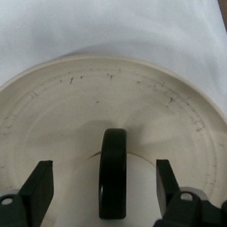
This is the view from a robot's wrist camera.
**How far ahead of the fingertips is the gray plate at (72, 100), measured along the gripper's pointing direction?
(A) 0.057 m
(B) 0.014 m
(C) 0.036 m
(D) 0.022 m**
A

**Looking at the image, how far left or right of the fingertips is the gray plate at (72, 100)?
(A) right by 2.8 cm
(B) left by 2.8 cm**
B

